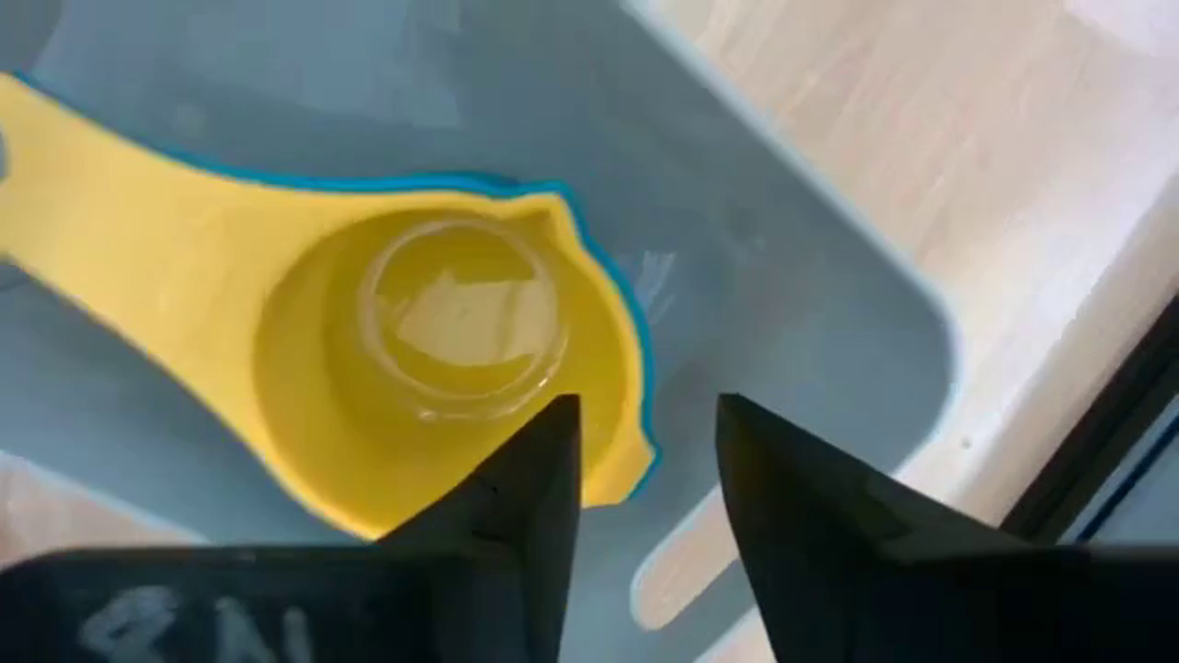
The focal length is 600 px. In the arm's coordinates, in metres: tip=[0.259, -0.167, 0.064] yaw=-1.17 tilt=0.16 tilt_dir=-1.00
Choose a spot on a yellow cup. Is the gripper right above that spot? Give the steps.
Yellow cup: pixel (433, 350)
Where the gripper would land: (632, 398)
Error right in the picture ≈ -0.046 m
Error up in the picture ≈ -0.006 m, ignoring height (the point only appears above the landing spot because of the viewpoint)
Picture right, in the arm's axes = (cos(yaw), sin(yaw)) = (cos(-1.17), sin(-1.17)) = (0.390, -0.921)
Picture up, in the arm's axes = (-sin(yaw), cos(yaw)) = (0.921, 0.390)
Move = error right × picture right + error up × picture up = -0.046 × (0.390, -0.921) + (-0.006) × (0.921, 0.390) = (-0.023, 0.040) m
Goal = tip + move = (0.259, -0.167) + (-0.023, 0.040) = (0.236, -0.127) m
Distance to move = √((-0.023)² + 0.040²) = 0.046 m
Lined up (within 0.02 m)? 0.046 ≥ 0.02, so no
